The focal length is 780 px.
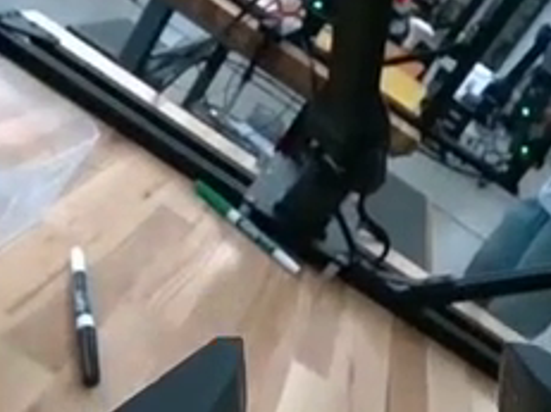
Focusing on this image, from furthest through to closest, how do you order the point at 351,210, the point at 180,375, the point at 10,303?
the point at 351,210
the point at 10,303
the point at 180,375

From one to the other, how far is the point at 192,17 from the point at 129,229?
155.9 centimetres

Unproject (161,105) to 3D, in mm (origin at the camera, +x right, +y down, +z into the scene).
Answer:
(-138, -121, 962)

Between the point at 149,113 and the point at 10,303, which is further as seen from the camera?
the point at 149,113

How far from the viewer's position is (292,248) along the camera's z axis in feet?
2.747

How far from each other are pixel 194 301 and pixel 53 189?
0.149m

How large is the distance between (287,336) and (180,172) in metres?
0.268

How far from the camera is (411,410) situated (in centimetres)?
68.0

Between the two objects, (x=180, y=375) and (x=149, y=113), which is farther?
(x=149, y=113)

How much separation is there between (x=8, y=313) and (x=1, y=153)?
0.206 meters

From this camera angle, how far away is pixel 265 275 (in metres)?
0.754

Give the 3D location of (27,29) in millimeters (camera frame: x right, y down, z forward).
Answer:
(-278, -198, 895)

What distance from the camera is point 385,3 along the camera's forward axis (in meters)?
0.653

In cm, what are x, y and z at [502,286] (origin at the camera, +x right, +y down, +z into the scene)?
(24.5, 8.8, 81.9)

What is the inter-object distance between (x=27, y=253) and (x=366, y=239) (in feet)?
1.511

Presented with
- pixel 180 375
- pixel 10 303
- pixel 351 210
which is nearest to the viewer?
pixel 180 375

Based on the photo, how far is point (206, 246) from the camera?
0.733 metres

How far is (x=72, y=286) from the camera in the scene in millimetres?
543

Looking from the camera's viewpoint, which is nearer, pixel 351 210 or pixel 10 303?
pixel 10 303

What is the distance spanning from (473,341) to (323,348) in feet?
0.868

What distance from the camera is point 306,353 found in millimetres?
660

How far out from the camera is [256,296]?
27.63 inches

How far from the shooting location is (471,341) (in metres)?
0.868
